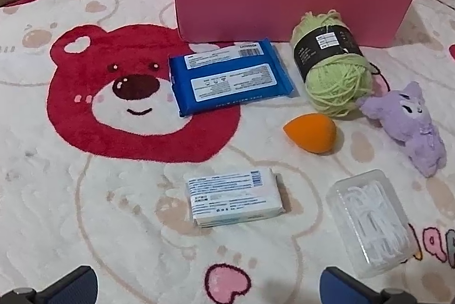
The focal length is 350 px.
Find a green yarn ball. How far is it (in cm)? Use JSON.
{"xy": [339, 80], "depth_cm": 31.2}
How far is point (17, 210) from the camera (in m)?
0.323
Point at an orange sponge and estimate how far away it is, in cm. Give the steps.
Location: (313, 131)
Endpoints: (298, 117), (331, 149)
Apparent span = sqrt((331 - 298)**2 + (149 - 117)**2) = 46 px
Physical span ~ 4.6 cm
Depth = focal length * physical span / apparent span = 350 * 4.6 / 46 = 35.0 cm
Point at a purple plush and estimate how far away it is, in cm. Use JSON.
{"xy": [401, 112], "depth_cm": 31.3}
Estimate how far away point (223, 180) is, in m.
0.313
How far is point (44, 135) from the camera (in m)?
0.362
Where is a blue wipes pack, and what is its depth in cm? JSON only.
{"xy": [236, 74], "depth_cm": 36.8}
